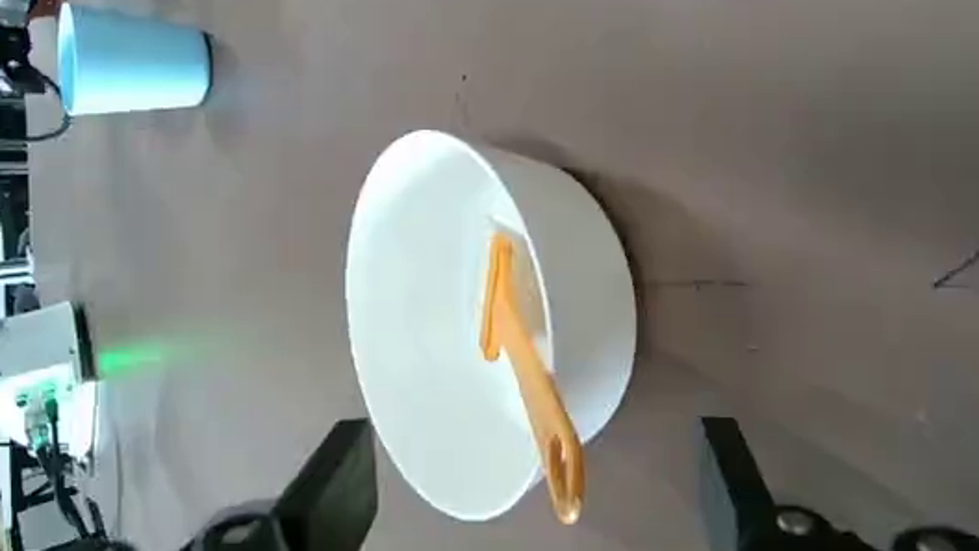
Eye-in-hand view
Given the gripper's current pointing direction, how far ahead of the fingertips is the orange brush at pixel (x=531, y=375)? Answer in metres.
0.035 metres

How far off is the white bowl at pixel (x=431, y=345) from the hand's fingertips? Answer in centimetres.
12.8 centimetres

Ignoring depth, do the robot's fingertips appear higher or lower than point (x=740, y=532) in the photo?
higher

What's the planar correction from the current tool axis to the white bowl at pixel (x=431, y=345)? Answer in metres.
0.049 metres left / 0.021 metres down

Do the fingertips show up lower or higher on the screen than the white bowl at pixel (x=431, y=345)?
lower

